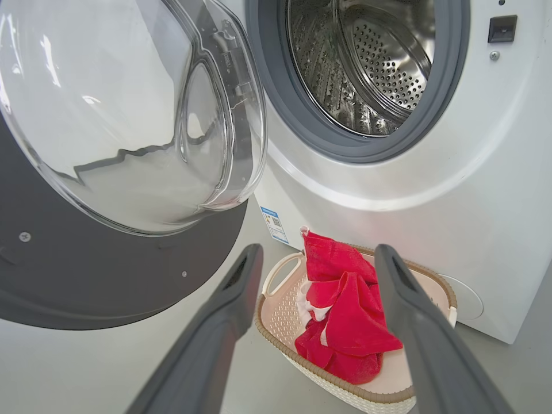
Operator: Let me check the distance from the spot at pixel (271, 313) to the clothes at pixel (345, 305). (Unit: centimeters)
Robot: Around 14.3cm.
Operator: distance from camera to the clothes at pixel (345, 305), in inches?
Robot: Around 15.5in.
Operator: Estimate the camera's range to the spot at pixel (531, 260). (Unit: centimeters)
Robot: Around 30.2cm.
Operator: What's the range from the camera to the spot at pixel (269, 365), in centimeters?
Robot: Around 53.0cm.
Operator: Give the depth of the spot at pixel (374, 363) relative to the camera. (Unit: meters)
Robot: Around 0.414m.
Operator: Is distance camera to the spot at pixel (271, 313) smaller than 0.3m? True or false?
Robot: False.
